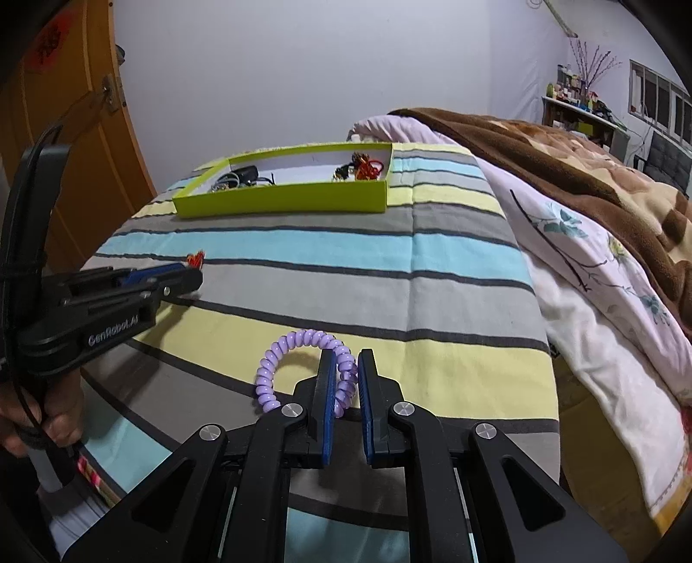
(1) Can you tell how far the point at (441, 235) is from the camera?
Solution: 211 millimetres
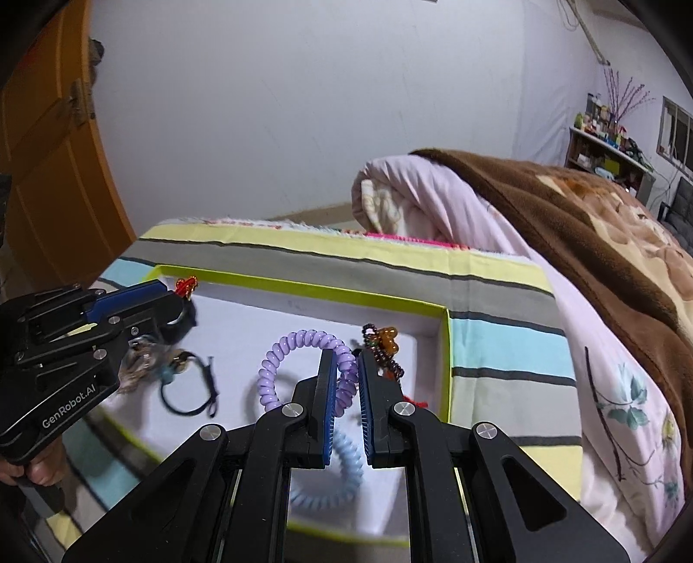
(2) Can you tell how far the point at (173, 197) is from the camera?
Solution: 1002 millimetres
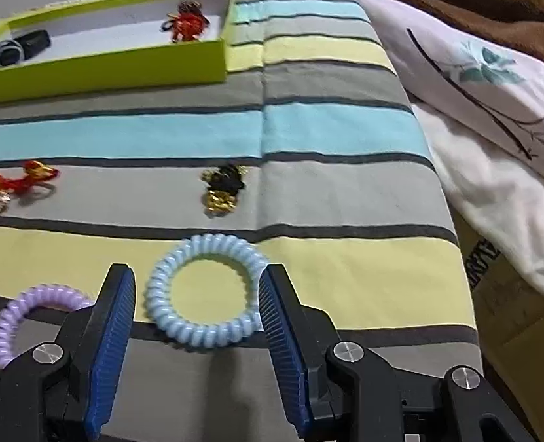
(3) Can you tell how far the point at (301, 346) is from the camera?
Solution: 88 millimetres
